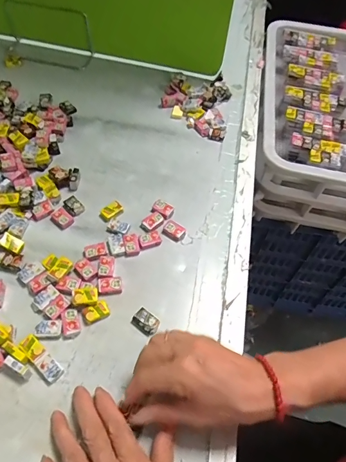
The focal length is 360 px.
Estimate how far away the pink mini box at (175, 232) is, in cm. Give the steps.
Edges: (163, 224), (183, 237)
Actual span ≈ 3.0 cm
Span in pixels = √((183 − 163)² + (237 − 224)²) = 24 px
Distance = focal length × actual span ÷ span in pixels = 360 × 3.0 ÷ 24 = 45.0 cm
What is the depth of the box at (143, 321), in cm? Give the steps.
Edges: (134, 313), (156, 331)
Actual span ≈ 3.0 cm
Span in pixels = √((156 − 134)² + (331 − 313)²) = 28 px
Distance = focal length × actual span ÷ span in pixels = 360 × 3.0 ÷ 28 = 38.6 cm
